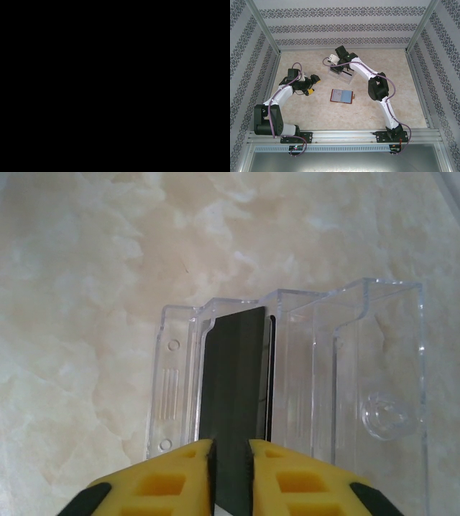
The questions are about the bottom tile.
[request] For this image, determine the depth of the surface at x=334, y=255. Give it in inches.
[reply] It's roughly 8.3 inches from the lens.
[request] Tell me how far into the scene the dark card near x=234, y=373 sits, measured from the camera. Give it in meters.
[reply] It's 0.128 meters away.
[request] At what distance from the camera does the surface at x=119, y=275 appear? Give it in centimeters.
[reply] 18.0 centimeters or so.
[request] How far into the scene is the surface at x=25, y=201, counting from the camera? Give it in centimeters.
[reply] Roughly 17.5 centimeters.
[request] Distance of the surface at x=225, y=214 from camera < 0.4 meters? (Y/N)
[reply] Y
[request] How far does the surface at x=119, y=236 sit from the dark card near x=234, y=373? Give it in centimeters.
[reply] That's roughly 12.5 centimeters.
